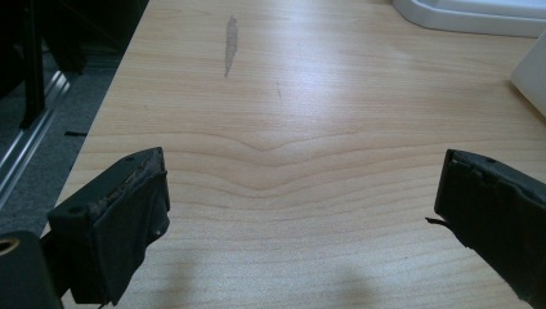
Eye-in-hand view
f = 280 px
- Given the spot at [268, 110] and the spot at [343, 233], return the one farther from the camera.
A. the spot at [343, 233]
B. the spot at [268, 110]
- B.
- For this image, determine the depth of the spot at [102, 159].
A. 7.4 inches
B. 3.6 inches
C. 5.2 inches
D. 10.6 inches
- C.
- Is the spot at [142, 79] located more distant from the camera compared to the spot at [255, 146]?
A. Yes
B. No
- A.
- How far does the camera sit from the spot at [410, 65]?
A. 17.1 inches
B. 8.9 inches
C. 33.0 inches
D. 4.6 inches
- B.
- distance camera the spot at [401, 54]
A. 9.2 inches
B. 4.7 inches
C. 18.0 inches
D. 35.1 inches
- A.
